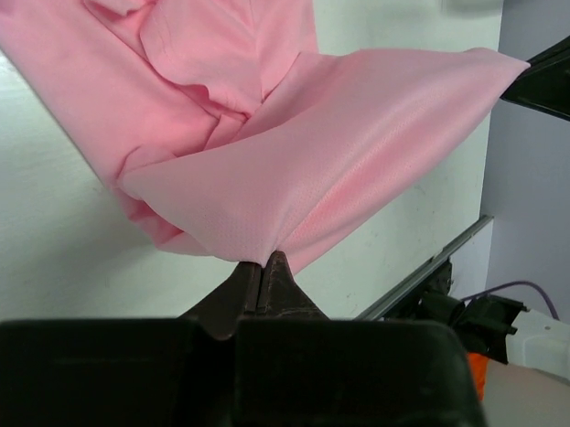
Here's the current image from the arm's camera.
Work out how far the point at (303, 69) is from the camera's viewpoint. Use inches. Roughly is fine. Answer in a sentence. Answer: The point at (303, 69) is at a depth of 12 inches.
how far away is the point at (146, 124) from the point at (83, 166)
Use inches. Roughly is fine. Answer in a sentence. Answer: The point at (83, 166) and the point at (146, 124) are 2 inches apart.
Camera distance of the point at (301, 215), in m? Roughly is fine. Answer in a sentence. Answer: The distance between the lens and the point at (301, 215) is 0.14 metres.
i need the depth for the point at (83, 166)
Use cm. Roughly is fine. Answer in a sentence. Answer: Seen from the camera, the point at (83, 166) lies at a depth of 23 centimetres.
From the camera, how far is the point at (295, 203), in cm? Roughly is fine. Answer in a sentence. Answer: The distance between the lens and the point at (295, 203) is 14 centimetres.
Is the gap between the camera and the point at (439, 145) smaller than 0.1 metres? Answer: no
